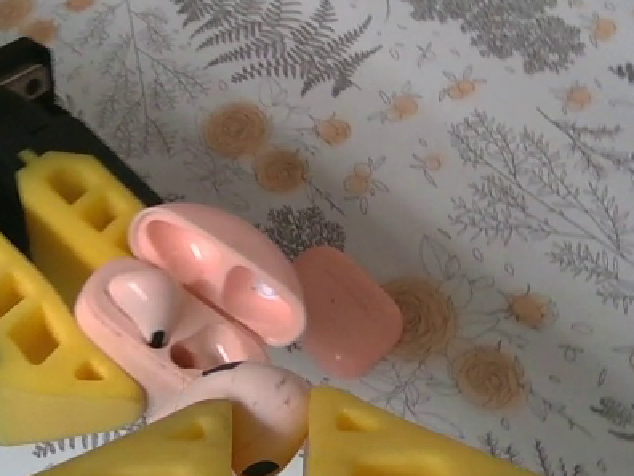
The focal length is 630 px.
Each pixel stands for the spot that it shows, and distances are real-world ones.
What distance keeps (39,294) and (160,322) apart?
30 mm

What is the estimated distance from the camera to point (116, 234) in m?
0.157

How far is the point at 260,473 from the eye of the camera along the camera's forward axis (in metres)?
0.093

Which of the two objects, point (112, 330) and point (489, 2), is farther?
point (489, 2)

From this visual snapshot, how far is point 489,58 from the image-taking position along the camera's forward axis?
373 millimetres

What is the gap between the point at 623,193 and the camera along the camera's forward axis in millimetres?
325

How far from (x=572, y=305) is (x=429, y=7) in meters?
0.209

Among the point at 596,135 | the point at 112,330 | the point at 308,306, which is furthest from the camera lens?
the point at 596,135

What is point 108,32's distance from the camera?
0.408m

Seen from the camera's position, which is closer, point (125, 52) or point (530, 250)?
point (530, 250)

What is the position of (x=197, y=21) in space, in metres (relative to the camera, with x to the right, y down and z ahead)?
(-0.080, -0.146, 0.407)

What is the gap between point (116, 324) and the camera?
137 millimetres

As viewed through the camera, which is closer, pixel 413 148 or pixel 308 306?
pixel 308 306

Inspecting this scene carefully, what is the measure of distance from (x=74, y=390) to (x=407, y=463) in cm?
8.8

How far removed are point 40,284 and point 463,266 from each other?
0.216 meters

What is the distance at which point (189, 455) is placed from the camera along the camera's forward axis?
0.073 metres

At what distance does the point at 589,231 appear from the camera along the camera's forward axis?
31.5 centimetres

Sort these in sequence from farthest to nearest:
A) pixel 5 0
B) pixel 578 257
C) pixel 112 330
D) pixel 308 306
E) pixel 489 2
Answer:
pixel 5 0
pixel 489 2
pixel 578 257
pixel 308 306
pixel 112 330

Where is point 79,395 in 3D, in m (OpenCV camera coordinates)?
(-0.052, 0.034, 0.136)

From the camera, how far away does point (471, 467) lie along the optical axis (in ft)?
0.237

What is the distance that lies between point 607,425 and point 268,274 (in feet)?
0.640

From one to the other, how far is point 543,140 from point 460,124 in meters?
0.044

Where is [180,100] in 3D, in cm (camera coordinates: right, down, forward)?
(-8.4, -8.5, 37.4)
